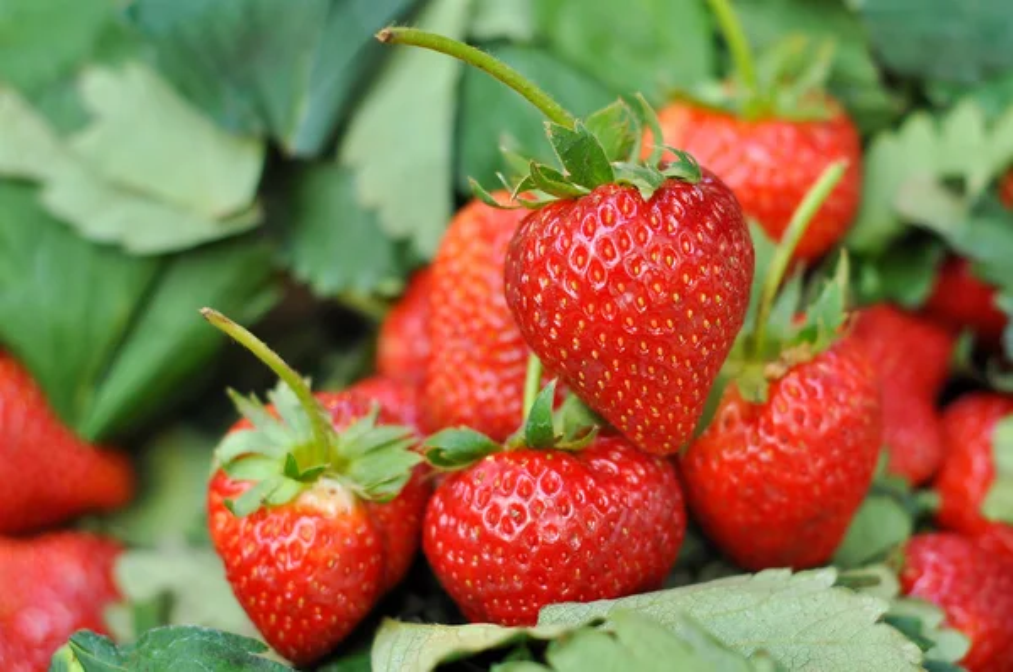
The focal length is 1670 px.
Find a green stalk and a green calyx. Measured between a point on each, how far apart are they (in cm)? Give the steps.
Green stalk: pixel (482, 65), depth ≈ 23.4 cm
Green calyx: pixel (569, 139), depth ≈ 23.1 cm
Difference across the image ≈ 1.6 cm
Depth difference = 23.4 - 23.1 = 0.3 cm
Distance = sqrt(difference across the image^2 + depth difference^2) = sqrt(1.6^2 + 0.3^2) = 1.6 cm
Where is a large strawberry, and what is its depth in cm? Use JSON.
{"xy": [622, 264], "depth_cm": 23.2}
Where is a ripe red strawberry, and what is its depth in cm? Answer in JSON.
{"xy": [313, 510], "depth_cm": 24.9}
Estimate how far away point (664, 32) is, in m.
0.34
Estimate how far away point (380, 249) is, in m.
0.34
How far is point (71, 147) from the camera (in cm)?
33.7
